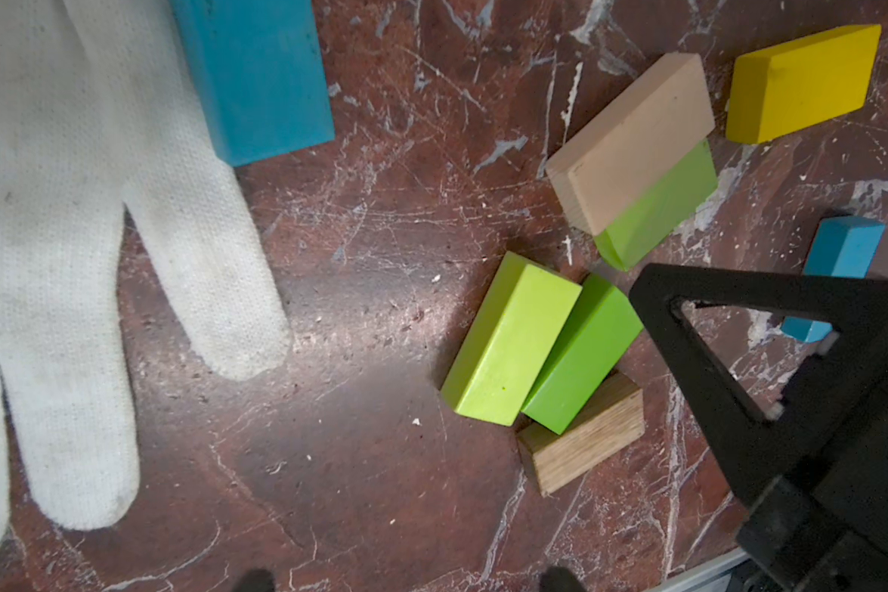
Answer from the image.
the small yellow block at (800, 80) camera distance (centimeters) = 19.4
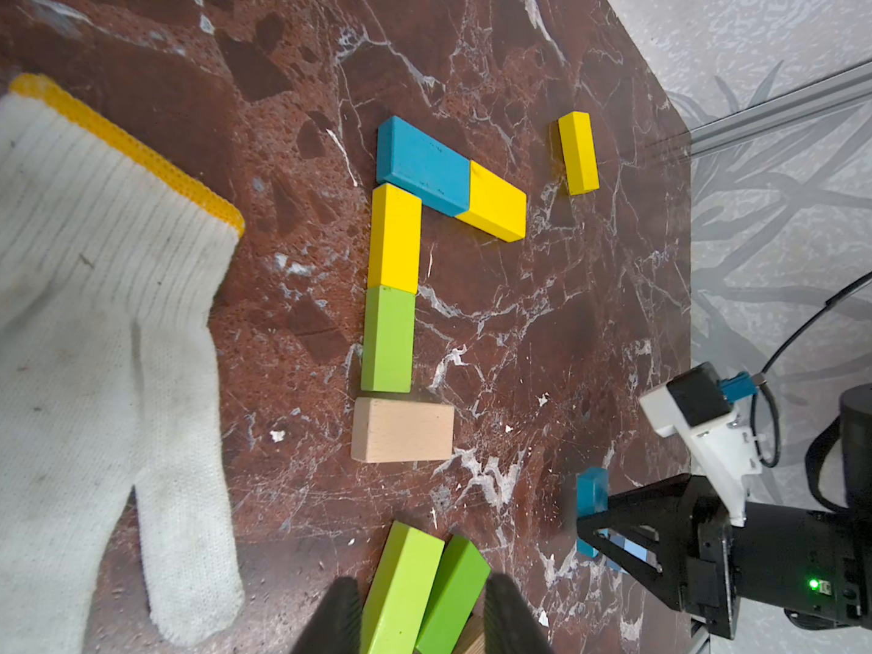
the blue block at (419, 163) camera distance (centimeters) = 22.2
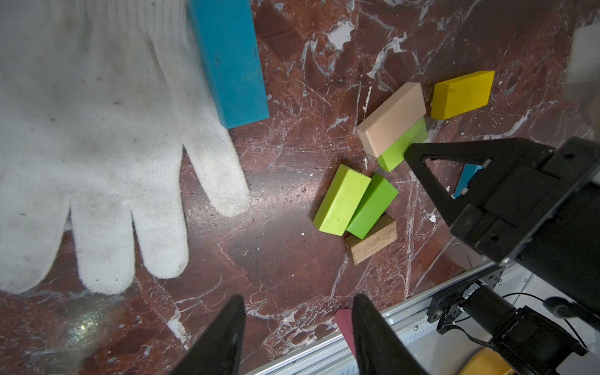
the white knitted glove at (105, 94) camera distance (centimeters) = 11.0
